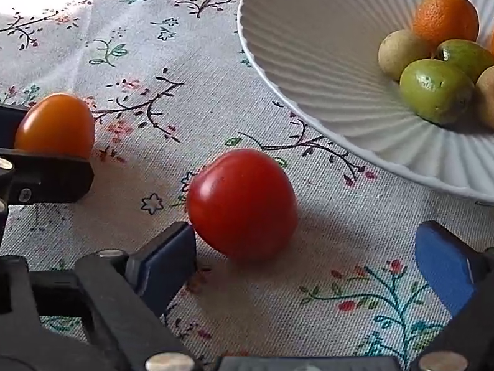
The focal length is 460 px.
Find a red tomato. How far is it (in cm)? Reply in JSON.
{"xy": [242, 205], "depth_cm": 14.5}
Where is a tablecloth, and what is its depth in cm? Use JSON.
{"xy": [111, 10], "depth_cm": 26.6}
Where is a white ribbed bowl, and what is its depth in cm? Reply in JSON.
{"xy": [310, 23], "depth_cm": 22.5}
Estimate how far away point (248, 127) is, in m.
0.20
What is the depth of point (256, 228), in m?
0.14
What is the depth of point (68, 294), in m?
0.08
